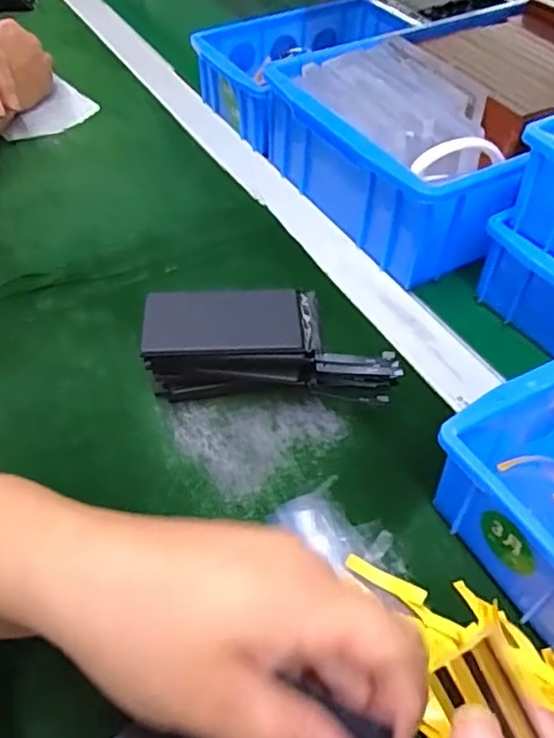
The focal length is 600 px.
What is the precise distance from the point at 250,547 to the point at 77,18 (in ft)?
2.61

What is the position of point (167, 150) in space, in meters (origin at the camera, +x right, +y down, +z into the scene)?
(-0.102, -0.200, 0.543)

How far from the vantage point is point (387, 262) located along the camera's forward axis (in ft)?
1.42

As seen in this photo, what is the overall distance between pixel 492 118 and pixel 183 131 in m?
0.27

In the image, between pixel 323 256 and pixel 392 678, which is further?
pixel 323 256

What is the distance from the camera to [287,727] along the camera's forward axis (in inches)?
6.71

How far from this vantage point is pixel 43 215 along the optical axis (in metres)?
0.47

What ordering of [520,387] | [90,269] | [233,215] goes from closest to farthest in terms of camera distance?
[520,387] → [90,269] → [233,215]

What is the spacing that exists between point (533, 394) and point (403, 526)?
8.9 centimetres

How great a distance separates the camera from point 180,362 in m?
0.31

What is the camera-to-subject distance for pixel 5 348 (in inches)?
14.61

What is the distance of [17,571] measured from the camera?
0.18 meters

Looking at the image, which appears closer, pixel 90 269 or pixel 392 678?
pixel 392 678

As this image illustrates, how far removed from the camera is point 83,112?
0.58m

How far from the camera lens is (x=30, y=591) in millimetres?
175

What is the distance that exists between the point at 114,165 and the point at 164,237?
124 mm

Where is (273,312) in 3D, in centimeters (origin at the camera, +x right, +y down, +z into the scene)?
(-0.3, -3.0, 32.1)

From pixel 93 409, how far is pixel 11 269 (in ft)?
0.48

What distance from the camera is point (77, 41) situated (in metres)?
0.67

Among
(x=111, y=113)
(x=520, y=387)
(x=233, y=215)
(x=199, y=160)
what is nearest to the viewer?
(x=520, y=387)

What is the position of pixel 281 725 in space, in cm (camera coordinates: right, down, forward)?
(0.1, 10.0, 17.0)

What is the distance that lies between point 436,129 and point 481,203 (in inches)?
3.45

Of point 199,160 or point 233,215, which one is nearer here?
point 233,215
